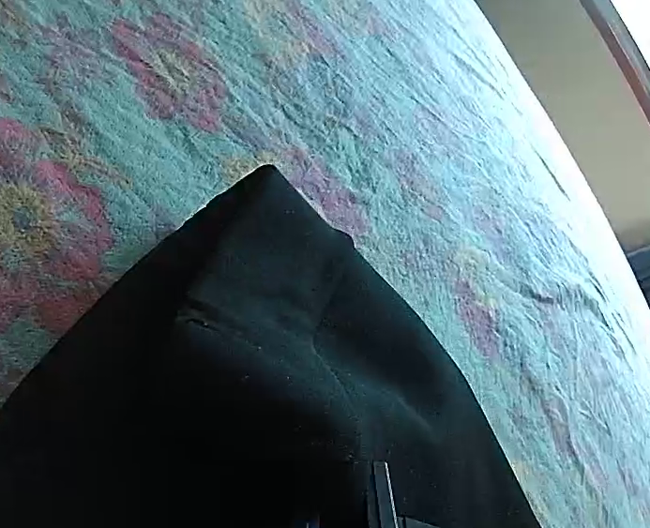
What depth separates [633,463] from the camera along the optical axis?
0.671 m

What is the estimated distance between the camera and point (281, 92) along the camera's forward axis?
0.329 m

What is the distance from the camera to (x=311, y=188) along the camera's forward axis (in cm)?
30.4

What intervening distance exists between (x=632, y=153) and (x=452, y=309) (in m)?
3.056

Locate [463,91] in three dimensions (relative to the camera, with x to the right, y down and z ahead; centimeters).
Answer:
(18.0, -23.2, 71.8)

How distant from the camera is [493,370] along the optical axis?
0.398 m

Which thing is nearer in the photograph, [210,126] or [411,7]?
[210,126]

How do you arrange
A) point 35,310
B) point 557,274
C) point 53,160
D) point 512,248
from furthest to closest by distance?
point 557,274
point 512,248
point 53,160
point 35,310

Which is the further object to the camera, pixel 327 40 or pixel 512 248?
pixel 512 248

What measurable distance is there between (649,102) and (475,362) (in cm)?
307.5

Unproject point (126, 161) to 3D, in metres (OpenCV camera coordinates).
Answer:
(-0.076, -0.040, 0.207)

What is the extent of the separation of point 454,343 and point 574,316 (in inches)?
15.87

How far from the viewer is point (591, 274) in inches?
36.09

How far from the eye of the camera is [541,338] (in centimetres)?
52.6

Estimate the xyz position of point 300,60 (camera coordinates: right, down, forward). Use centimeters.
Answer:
(-1.7, -13.7, 36.6)

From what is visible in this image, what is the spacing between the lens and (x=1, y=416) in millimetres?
127

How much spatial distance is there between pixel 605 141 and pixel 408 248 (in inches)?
119.25

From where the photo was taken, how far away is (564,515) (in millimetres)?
403

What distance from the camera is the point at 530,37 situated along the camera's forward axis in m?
2.819

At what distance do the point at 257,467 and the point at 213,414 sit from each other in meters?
0.015

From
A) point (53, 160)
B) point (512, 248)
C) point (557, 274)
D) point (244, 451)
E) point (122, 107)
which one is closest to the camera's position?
point (244, 451)

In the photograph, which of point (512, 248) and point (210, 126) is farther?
point (512, 248)

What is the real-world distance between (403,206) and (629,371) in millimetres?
732
